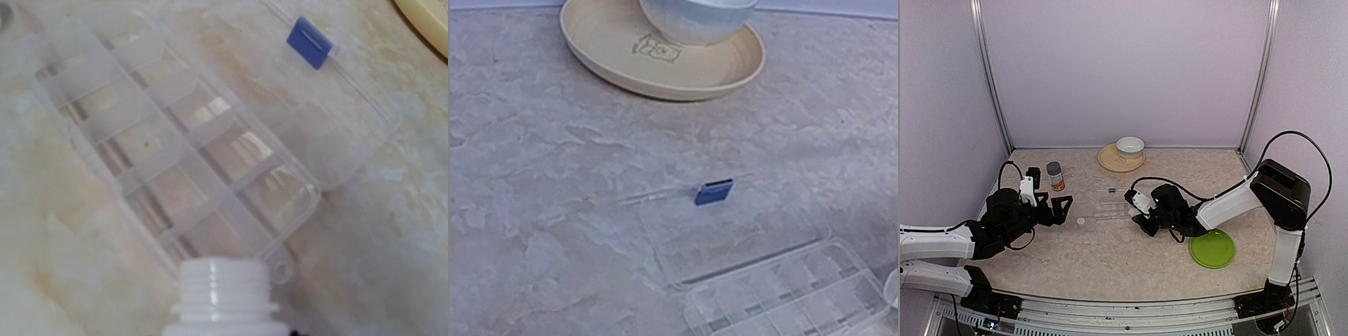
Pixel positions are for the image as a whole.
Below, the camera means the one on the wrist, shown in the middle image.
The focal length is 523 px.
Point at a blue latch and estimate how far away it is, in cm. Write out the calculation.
Location: (712, 191)
Edge pixels: (696, 196), (732, 188)
Size in the image = √((732 - 696)² + (196 - 188)²) = 37 px
Actual size ≈ 2.8 cm
Distance = focal length × actual size / size in the image = 523 × 2.8 / 37 = 39.6 cm
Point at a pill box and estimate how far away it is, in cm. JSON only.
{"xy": [783, 298], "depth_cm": 32.4}
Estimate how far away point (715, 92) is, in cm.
44.2
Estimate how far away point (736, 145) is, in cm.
42.9
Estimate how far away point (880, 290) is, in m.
0.348
